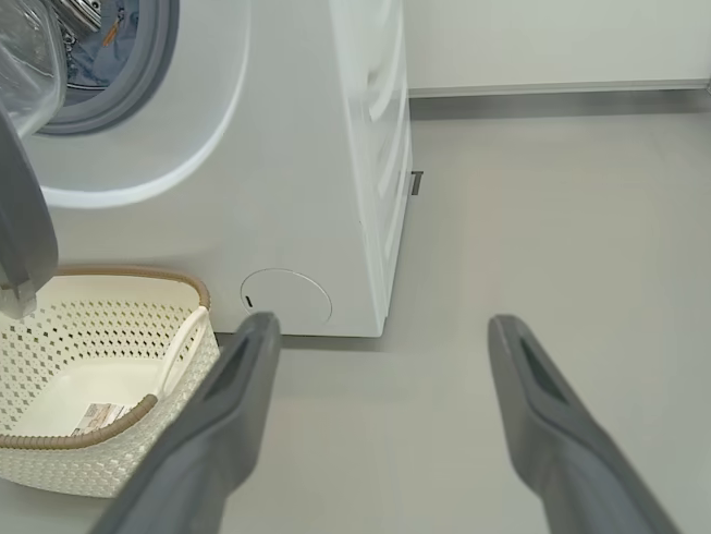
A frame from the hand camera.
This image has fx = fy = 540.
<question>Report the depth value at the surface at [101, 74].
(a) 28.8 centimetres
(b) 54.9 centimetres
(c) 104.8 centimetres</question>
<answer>(b) 54.9 centimetres</answer>
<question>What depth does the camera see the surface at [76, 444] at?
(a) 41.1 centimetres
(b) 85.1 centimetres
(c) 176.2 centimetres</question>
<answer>(a) 41.1 centimetres</answer>
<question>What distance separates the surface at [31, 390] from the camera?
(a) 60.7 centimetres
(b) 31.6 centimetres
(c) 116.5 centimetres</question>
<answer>(a) 60.7 centimetres</answer>
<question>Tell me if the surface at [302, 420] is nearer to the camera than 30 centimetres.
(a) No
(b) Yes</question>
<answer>(a) No</answer>
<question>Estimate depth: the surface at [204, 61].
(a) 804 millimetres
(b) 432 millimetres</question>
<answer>(b) 432 millimetres</answer>
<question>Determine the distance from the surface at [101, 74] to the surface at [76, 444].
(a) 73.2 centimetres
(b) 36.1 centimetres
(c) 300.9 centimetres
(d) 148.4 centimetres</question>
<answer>(b) 36.1 centimetres</answer>
